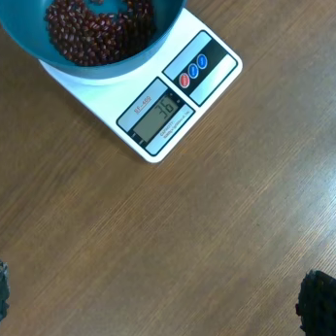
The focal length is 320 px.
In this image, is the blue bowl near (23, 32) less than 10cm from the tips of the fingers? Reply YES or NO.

NO

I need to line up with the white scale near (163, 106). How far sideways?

0.5cm right

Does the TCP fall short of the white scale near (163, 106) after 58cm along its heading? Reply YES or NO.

NO

